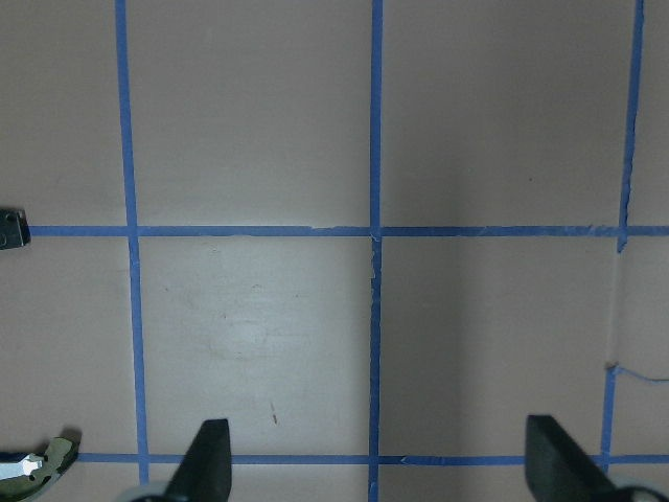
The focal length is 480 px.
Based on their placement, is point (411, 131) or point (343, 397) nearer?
point (411, 131)

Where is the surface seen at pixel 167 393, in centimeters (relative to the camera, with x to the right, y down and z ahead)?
(-17.7, 14.8, 49.8)

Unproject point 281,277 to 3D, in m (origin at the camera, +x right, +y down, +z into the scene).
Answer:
(-0.057, 0.027, 0.482)

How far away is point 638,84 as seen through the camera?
45.6 cm

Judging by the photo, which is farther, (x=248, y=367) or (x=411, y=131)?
(x=248, y=367)

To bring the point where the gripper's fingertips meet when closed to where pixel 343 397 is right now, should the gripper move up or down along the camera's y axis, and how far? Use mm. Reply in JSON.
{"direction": "down", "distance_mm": 94}

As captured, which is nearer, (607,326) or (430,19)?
(430,19)

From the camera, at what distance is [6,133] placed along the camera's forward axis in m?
0.46

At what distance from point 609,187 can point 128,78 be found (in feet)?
1.56

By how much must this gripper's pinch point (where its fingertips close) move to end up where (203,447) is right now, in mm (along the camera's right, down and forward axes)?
(-48, -7, -33)

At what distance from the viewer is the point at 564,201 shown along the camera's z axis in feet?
1.55

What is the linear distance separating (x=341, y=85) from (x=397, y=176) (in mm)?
101

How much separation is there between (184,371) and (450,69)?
0.40 metres

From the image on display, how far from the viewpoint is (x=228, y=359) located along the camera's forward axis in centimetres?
49.3

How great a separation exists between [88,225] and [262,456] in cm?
29.5

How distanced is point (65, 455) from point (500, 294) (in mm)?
470

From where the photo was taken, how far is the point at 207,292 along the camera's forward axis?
0.48 metres

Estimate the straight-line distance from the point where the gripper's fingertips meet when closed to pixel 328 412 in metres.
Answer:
0.36

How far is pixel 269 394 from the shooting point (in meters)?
0.50

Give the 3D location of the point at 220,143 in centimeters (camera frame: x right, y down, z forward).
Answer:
(-11.5, -10.2, 46.5)

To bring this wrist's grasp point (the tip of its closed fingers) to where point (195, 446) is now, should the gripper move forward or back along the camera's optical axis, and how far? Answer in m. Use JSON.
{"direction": "back", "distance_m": 0.033}

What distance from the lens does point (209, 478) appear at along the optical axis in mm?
124

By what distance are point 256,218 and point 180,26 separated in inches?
7.53

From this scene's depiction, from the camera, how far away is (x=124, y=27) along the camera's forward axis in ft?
1.48

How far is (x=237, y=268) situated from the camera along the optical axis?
0.48 metres
